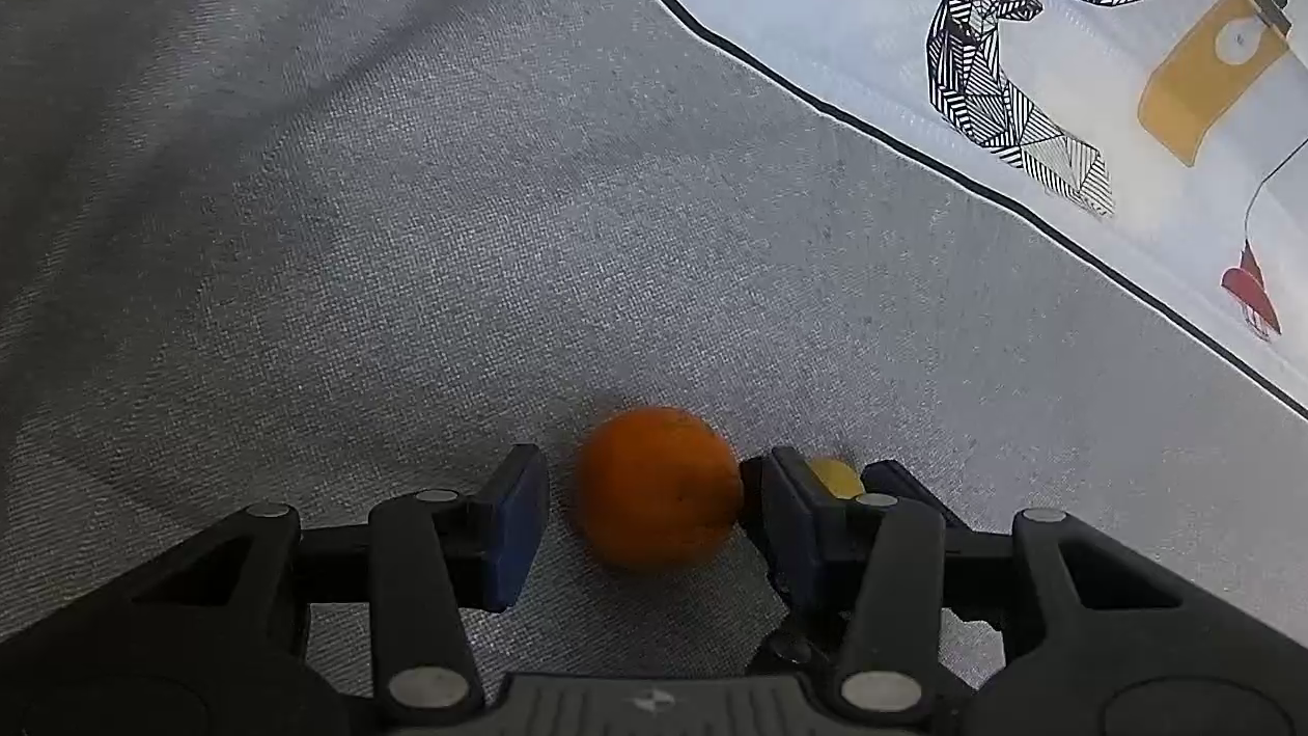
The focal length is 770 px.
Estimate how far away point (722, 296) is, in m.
0.223
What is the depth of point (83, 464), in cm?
13.4
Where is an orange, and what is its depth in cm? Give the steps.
Position in the image: (660, 493)
Edges: (578, 488), (741, 488)
Span in pixels = 741 − 578 = 163 px
Actual span ≈ 3.6 cm
Depth = focal length × actual span / span in pixels = 770 × 3.6 / 163 = 17.0 cm
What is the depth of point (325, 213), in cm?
17.8
